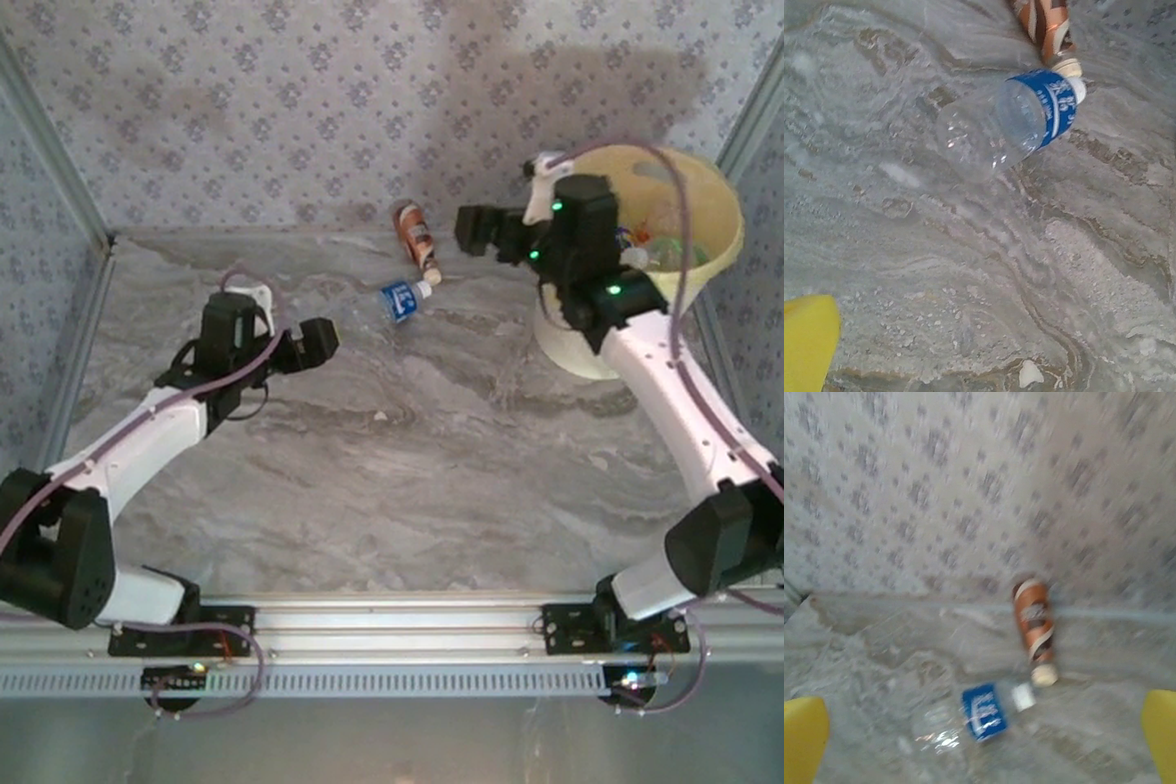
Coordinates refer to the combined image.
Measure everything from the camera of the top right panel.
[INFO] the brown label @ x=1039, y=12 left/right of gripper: right
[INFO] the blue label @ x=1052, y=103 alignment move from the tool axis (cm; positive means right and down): [+3.6, -0.6]
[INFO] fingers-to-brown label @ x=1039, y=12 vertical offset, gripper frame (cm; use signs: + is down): -7.7
